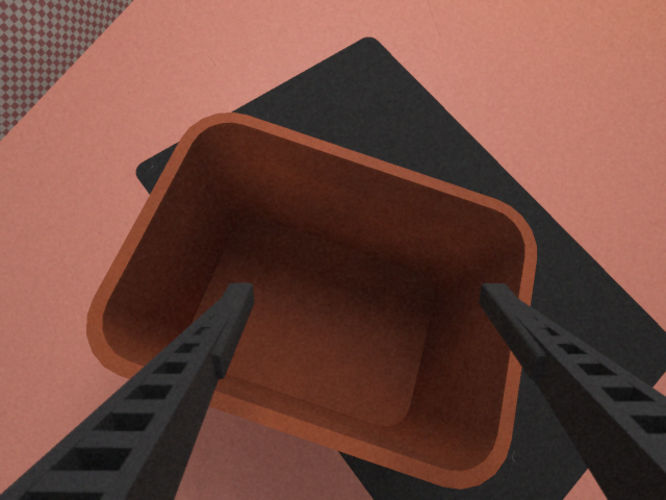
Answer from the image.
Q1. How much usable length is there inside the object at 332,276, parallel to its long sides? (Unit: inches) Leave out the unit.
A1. 7

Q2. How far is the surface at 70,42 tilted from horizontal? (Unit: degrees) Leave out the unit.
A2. 90

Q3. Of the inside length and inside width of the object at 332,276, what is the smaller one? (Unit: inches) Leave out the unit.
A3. 5

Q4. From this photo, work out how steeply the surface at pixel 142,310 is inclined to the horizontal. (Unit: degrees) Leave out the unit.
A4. 90

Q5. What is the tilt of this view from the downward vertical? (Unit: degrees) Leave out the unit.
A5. 19

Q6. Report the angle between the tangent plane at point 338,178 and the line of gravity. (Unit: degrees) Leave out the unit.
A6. 0

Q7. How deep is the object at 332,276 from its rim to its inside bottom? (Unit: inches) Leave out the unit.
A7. 5

